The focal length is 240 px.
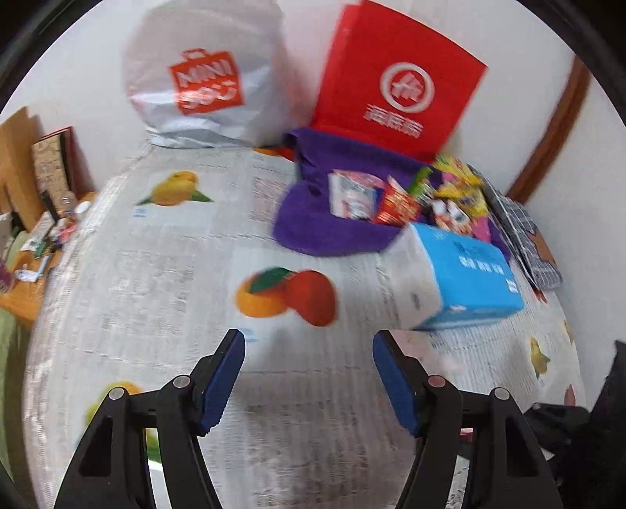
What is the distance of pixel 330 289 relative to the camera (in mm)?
204

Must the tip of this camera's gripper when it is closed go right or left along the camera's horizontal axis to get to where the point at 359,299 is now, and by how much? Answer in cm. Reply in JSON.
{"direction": "right", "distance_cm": 4.4}

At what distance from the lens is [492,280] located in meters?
0.180

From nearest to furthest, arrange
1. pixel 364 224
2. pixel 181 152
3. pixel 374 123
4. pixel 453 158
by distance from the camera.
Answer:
pixel 364 224 → pixel 181 152 → pixel 374 123 → pixel 453 158

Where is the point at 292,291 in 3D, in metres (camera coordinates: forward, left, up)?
(0.194, 0.013, -0.015)

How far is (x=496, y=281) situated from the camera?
0.599 feet

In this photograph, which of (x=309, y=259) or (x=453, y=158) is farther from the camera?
(x=453, y=158)

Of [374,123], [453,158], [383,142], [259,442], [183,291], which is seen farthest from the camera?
[453,158]

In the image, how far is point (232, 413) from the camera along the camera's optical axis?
5.03 inches

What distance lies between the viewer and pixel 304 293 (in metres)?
0.195

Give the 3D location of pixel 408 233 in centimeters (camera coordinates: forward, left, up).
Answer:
(20.0, -8.9, 3.4)

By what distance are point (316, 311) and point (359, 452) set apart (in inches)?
4.45

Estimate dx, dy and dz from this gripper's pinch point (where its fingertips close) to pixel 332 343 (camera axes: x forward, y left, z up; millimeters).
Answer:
(44, -18, -19)

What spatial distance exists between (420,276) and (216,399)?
0.169 metres

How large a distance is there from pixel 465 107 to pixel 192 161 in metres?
0.435

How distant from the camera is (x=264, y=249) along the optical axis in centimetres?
21.1

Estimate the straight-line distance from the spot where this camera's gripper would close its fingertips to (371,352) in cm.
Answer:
7.4

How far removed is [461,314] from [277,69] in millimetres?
334

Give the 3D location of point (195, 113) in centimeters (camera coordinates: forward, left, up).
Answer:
(24.0, 14.9, 20.8)

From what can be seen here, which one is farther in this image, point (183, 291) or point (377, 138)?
point (377, 138)

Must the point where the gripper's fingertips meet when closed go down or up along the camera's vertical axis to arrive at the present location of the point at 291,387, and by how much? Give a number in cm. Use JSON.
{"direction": "down", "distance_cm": 4.3}

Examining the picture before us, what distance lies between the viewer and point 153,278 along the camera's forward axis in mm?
167

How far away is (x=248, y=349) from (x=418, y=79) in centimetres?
40.8

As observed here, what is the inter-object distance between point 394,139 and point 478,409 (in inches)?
15.49

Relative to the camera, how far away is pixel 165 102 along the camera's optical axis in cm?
21.5

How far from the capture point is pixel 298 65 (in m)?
0.313

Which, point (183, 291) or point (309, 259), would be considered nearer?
point (183, 291)
